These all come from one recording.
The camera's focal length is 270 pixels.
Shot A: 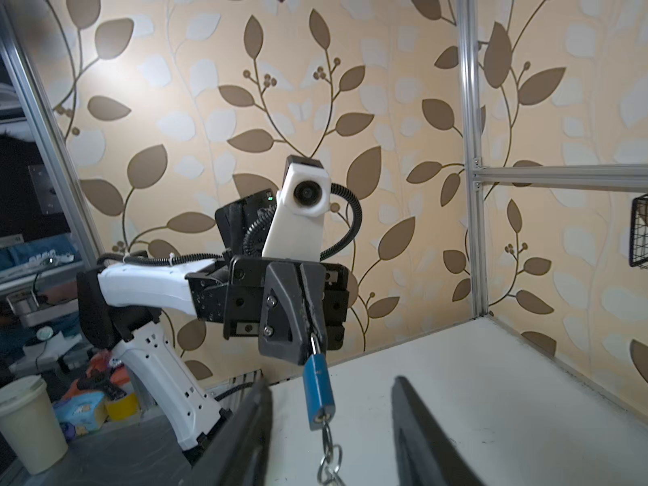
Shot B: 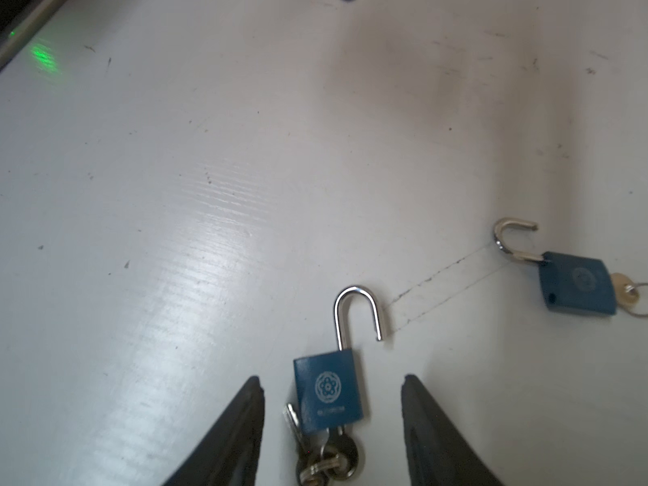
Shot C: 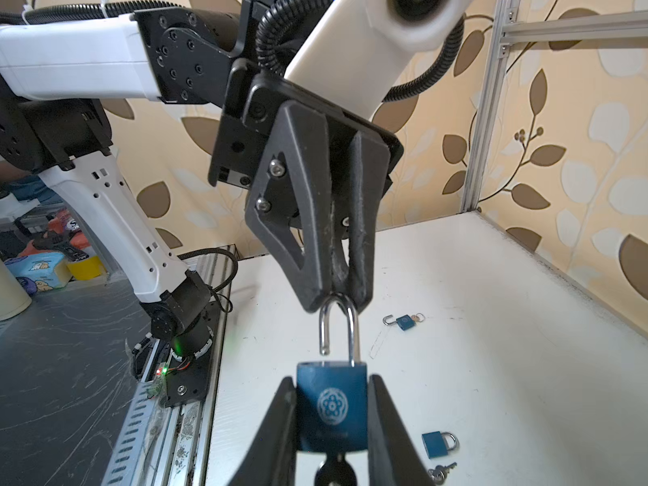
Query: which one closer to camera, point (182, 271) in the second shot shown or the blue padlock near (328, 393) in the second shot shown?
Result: The blue padlock near (328, 393) in the second shot shown
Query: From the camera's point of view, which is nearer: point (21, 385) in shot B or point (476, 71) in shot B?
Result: Point (21, 385) in shot B
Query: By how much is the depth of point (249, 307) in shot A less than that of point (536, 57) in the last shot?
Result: 34.4 centimeters
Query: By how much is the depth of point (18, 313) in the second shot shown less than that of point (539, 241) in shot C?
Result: 51.1 centimeters
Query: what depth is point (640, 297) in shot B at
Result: 12.5 centimeters
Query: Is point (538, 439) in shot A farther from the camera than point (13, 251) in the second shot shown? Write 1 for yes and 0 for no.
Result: 1
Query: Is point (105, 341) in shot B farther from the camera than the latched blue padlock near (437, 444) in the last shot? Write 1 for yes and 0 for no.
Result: 0
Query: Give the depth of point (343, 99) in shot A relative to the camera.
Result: 70.5 centimeters
